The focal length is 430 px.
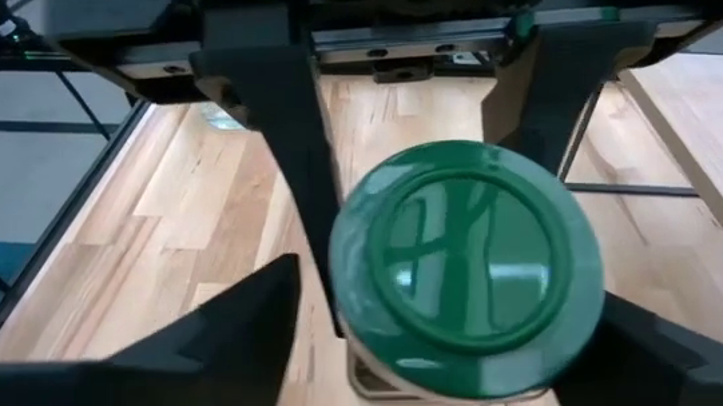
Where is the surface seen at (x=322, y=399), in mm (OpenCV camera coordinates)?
(-27, 137, 300)

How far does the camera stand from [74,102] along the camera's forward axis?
77.75 inches

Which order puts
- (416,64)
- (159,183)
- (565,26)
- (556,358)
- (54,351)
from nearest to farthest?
(556,358), (565,26), (416,64), (54,351), (159,183)

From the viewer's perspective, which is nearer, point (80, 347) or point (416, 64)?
point (416, 64)

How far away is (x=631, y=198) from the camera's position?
43.8 cm

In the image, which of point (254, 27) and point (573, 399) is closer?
point (573, 399)

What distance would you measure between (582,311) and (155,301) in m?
0.36

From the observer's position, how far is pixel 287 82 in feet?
0.34

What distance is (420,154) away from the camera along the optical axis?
8.1cm

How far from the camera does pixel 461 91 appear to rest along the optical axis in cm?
58.1

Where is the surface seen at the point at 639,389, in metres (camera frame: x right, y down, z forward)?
(0.043, 0.029, 0.065)

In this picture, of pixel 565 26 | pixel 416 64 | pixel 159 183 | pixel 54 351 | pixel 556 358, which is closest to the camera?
pixel 556 358

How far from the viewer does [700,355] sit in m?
0.06

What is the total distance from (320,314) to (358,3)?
27.7 centimetres

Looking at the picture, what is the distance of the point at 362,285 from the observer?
6.9cm

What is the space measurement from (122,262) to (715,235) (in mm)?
550

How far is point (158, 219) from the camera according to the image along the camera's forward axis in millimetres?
421

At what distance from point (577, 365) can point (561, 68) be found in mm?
69

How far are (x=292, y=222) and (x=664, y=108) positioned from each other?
1.033 feet

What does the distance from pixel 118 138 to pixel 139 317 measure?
25.8cm

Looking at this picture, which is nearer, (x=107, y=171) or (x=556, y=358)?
(x=556, y=358)

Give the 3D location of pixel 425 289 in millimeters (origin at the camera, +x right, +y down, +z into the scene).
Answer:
(10, 14, 68)

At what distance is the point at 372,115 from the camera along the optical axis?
541 millimetres
